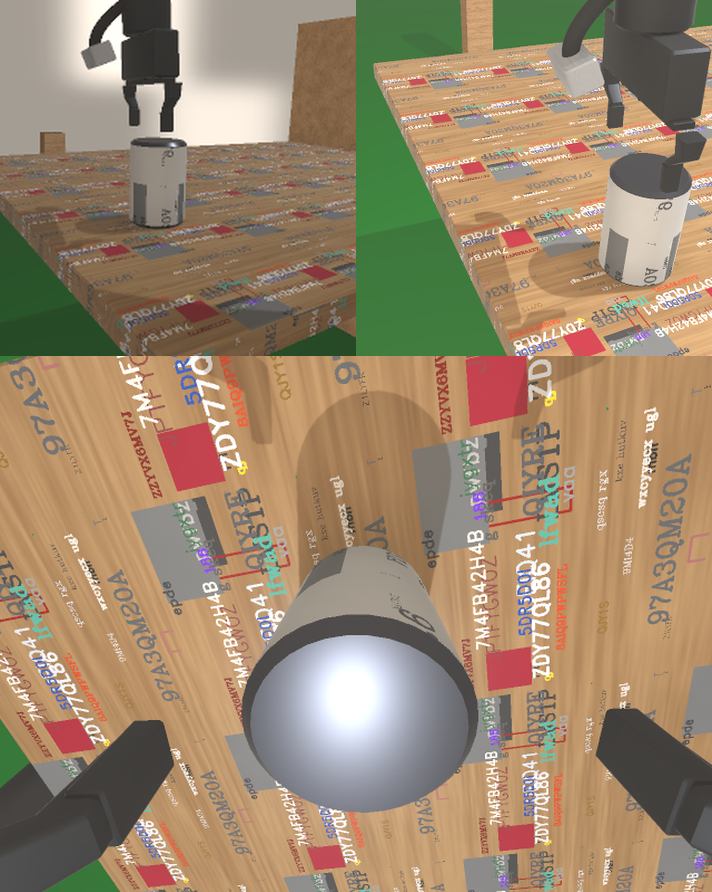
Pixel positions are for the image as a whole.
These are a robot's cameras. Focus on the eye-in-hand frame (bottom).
Q1. How far is the can displaced vertically from the end effector's aim, in the end effector frame?
A1. 5 millimeters up

Q2. Along the approach direction, how far is the can past the fingertips?
A2. 15 millimeters

Q3. How far apart sideways are the gripper tips and the can, and in what direction?
A3. 5 millimeters left

